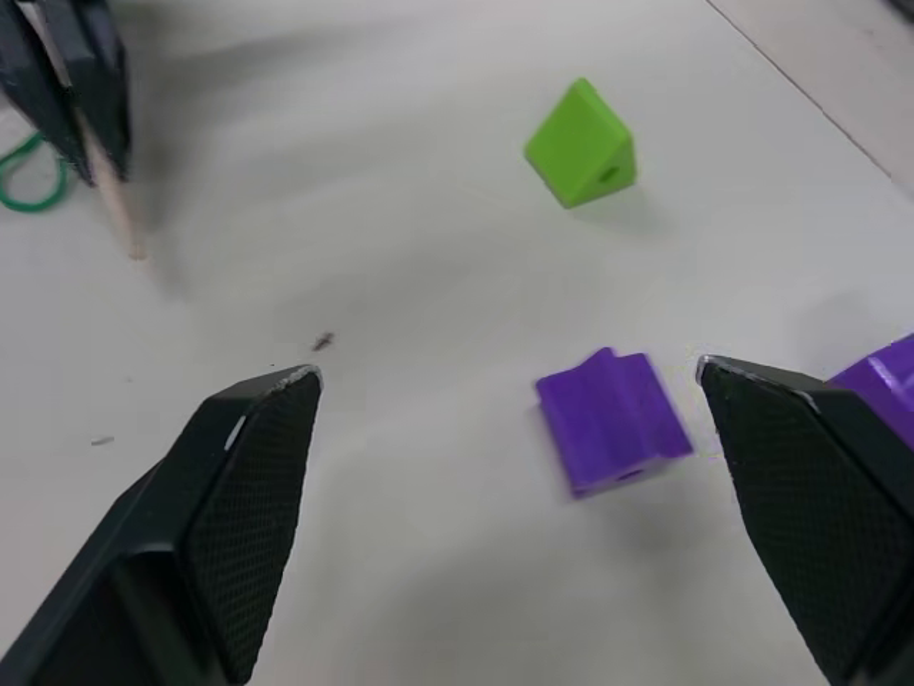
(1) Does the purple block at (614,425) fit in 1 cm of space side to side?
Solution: no
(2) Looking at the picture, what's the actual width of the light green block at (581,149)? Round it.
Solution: roughly 3 cm
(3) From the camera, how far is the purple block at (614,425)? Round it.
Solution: roughly 13 cm
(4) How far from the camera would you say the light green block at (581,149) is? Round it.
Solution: roughly 19 cm
